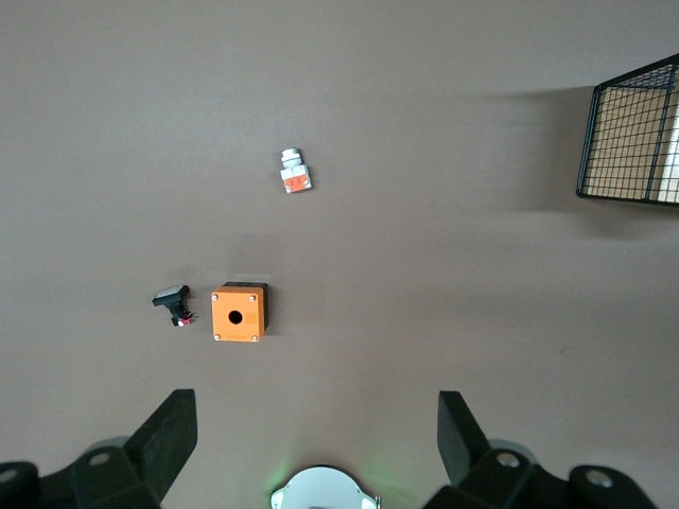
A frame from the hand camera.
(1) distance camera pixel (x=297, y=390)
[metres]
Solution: Close to 0.712 metres.
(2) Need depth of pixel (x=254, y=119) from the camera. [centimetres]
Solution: Somewhere near 62.1 centimetres.
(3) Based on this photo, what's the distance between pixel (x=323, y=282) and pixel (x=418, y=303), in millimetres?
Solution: Looks like 158 millimetres.
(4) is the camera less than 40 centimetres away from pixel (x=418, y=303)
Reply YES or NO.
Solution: NO
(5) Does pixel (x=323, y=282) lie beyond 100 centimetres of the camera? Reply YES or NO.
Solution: NO
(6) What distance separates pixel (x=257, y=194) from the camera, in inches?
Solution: Approximately 25.4 inches.
